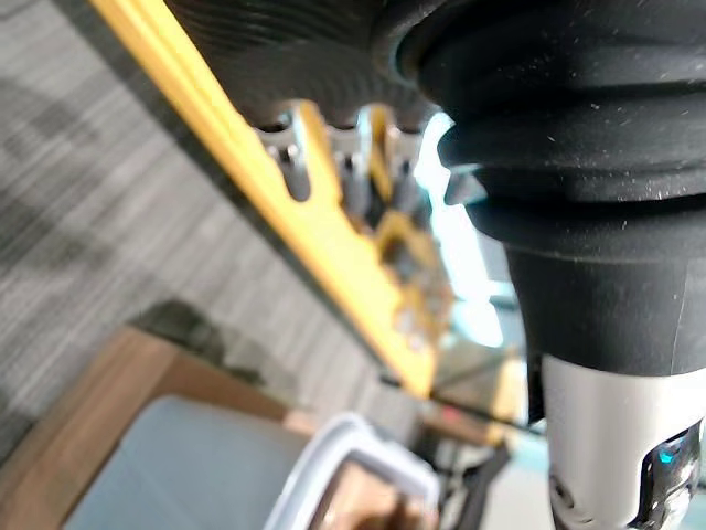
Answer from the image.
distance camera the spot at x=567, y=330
About 7.5cm.
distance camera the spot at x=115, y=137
About 52.4cm.
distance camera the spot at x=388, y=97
About 8.5cm.
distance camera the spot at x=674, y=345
About 6.8cm.
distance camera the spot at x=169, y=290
About 62.1cm.
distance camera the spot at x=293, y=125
About 10.5cm.
